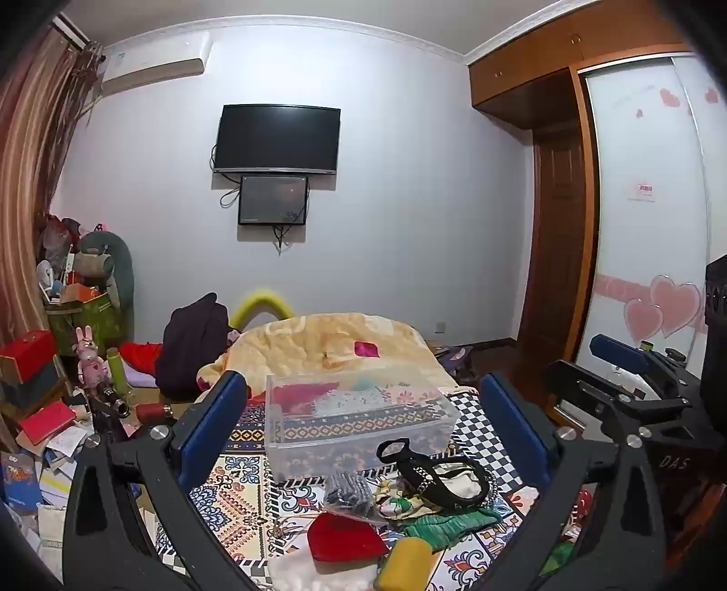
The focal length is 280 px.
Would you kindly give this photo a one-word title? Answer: Bedroom
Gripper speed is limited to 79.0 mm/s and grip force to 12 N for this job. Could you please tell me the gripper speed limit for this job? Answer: 79.0 mm/s
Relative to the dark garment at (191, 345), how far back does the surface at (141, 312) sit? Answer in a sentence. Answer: The surface at (141, 312) is farther by 583 mm.
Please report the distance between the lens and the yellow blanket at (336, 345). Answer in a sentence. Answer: I'd estimate 931 mm.
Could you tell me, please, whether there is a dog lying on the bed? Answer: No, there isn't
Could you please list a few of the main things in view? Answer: Bed, clear plastic bin, blanket, curtain, wardrobe
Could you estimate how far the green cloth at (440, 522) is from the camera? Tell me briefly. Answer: Roughly 219 mm from the viewpoint.
